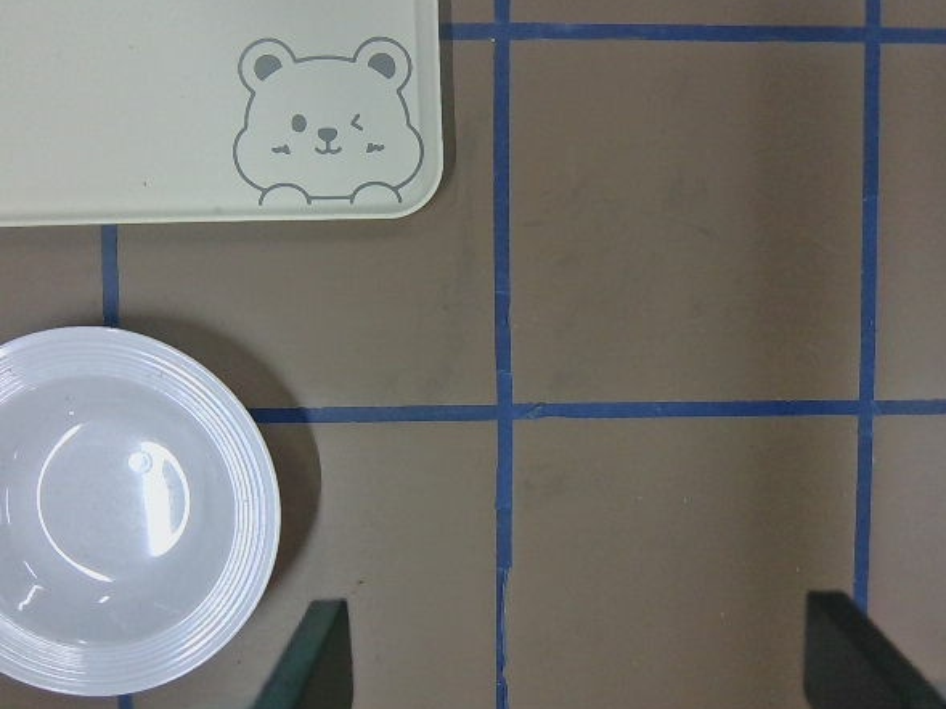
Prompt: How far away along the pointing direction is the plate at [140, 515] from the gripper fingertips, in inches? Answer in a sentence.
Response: Only counting the approach direction, the plate at [140, 515] is forward of the fingertip plane by 11.8 in.

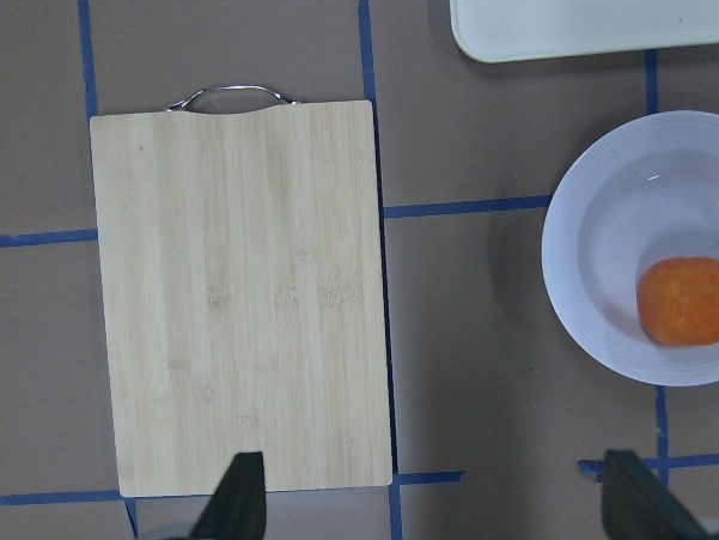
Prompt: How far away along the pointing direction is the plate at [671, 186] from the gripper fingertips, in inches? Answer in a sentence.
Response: Only counting the approach direction, the plate at [671, 186] is forward of the fingertip plane by 12.6 in.

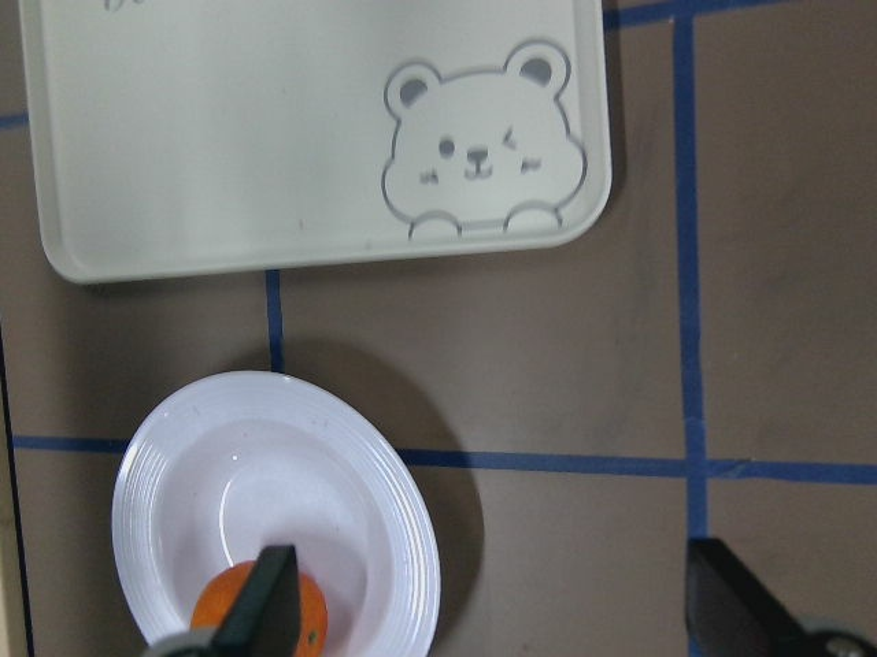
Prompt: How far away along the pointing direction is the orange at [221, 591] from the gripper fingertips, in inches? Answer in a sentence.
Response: Only counting the approach direction, the orange at [221, 591] is forward of the fingertip plane by 7.6 in.

